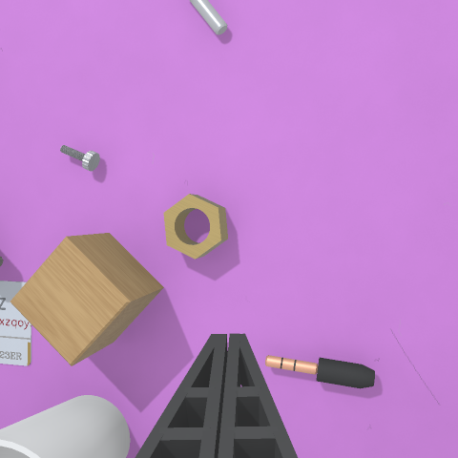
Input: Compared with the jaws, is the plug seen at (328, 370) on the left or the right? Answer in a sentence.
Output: In this image, the plug seen at (328, 370) sits on the gripper's right.
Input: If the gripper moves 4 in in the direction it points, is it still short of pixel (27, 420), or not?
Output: no
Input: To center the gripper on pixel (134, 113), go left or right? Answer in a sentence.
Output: In this image, pixel (134, 113) sits on the gripper's left.
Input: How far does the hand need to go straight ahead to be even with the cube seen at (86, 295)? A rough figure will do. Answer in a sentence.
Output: Along where the gripper points, the separation between its tips and the cube seen at (86, 295) is 0.08 m.
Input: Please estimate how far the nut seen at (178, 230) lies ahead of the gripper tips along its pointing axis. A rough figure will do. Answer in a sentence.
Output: The along-axis distance from the fingertips to the nut seen at (178, 230) works out to 0.13 m.
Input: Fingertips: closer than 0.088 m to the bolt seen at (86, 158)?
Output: no
